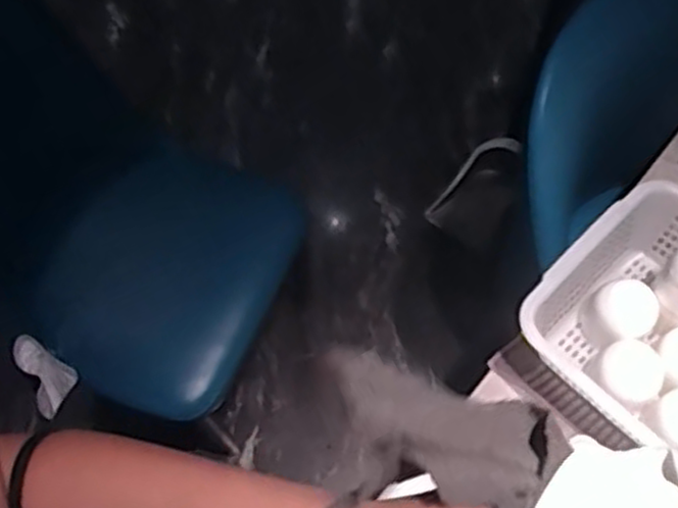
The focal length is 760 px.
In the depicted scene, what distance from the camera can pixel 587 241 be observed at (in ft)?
2.684

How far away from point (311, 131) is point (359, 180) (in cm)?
20.3

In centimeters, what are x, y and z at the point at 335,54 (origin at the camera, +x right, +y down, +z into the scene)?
(-0.9, -52.9, 200.0)

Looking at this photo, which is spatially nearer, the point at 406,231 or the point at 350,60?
the point at 406,231

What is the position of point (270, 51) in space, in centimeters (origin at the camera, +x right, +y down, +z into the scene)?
(-18.0, -53.1, 197.8)

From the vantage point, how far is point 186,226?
4.410ft

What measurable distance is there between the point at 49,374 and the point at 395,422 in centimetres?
27.6

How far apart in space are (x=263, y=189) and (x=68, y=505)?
0.946 m

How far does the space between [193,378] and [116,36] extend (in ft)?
3.587

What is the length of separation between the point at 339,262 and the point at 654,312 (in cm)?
102.5

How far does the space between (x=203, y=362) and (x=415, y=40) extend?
121.5 cm

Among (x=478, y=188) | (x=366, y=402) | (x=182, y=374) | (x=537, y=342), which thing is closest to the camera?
(x=366, y=402)

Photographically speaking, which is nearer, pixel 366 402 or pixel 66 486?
pixel 366 402

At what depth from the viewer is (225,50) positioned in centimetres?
196.9

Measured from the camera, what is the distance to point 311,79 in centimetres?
199.4

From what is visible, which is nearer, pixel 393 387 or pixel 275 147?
pixel 393 387

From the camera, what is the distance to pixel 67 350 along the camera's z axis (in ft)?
4.189

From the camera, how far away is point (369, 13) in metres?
2.055

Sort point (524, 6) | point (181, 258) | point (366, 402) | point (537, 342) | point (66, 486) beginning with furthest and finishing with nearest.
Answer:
point (524, 6) > point (181, 258) > point (537, 342) > point (66, 486) > point (366, 402)

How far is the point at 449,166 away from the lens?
1.912m

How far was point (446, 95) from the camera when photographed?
6.517ft

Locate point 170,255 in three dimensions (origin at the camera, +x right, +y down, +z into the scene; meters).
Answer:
(-0.299, 0.003, 1.337)

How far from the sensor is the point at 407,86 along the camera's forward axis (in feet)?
6.587
